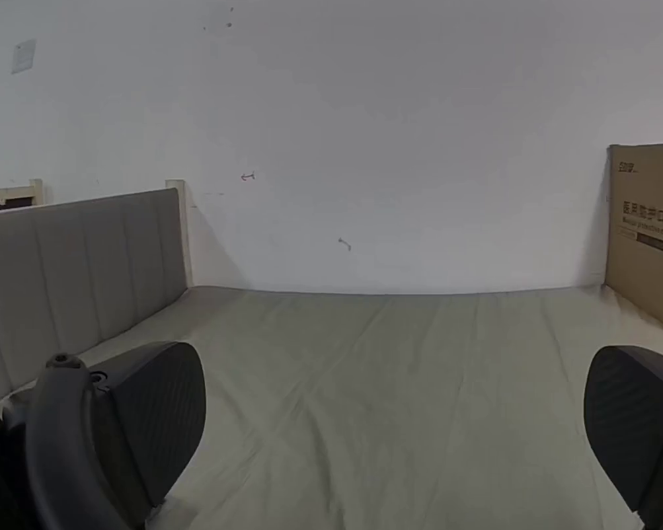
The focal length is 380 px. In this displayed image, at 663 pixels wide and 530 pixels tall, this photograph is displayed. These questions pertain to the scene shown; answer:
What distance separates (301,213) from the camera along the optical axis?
124.2 centimetres

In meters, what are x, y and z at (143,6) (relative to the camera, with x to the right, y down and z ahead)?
(-0.814, -0.956, 1.151)

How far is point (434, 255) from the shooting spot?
3.930 ft

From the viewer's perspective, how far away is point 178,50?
3.846 ft

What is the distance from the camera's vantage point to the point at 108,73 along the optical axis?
4.103 feet

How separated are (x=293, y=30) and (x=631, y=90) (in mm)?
1222

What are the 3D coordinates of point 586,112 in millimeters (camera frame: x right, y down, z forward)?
(847, -477, 972)

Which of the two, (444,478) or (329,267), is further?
(329,267)

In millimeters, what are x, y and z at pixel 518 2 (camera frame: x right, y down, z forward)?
(605, -848, 911)

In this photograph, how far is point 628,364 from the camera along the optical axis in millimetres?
71

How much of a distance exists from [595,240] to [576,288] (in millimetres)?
184

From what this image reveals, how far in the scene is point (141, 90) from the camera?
1.240 m

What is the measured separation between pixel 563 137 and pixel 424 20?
2.010 feet

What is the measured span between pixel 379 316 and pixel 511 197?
1.869ft

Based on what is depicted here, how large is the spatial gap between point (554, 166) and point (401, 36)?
67.2 cm

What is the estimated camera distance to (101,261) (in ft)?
2.918

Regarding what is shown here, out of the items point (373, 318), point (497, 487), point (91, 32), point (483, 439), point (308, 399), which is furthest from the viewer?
point (91, 32)

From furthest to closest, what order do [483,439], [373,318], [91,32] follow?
1. [91,32]
2. [373,318]
3. [483,439]

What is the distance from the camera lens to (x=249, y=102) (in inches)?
46.26

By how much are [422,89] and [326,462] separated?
1042mm

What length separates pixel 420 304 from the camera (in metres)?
1.133

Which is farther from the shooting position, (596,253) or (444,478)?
(596,253)

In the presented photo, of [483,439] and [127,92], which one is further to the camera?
[127,92]
